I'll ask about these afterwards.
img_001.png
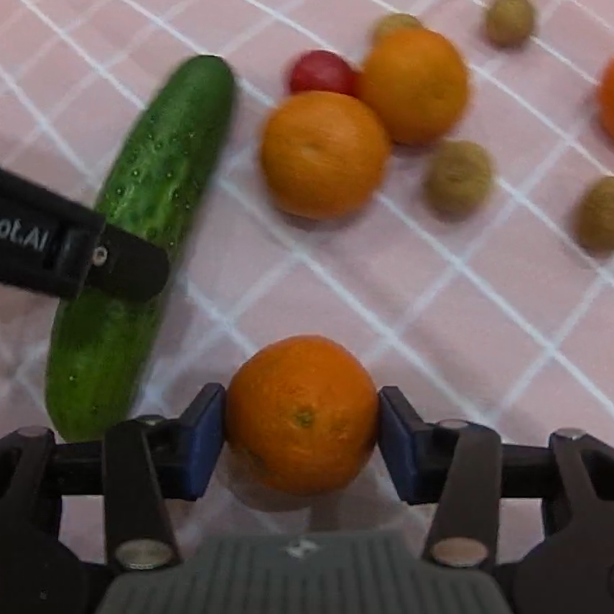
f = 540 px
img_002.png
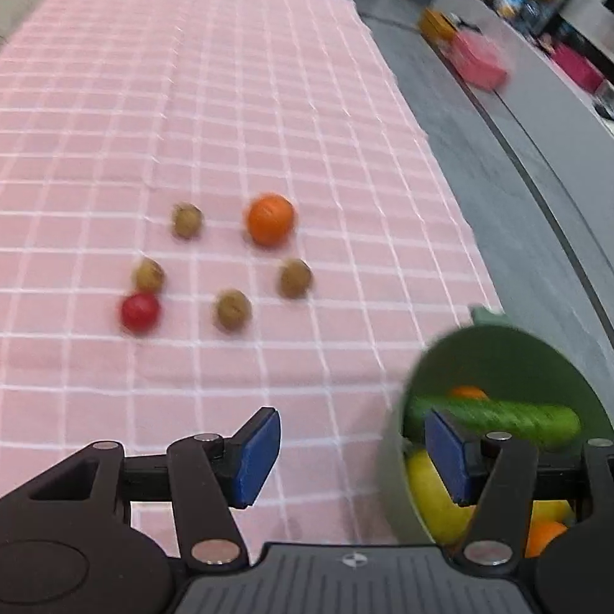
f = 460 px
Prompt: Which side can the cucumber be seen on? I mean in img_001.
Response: Left.

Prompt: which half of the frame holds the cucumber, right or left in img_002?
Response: Right.

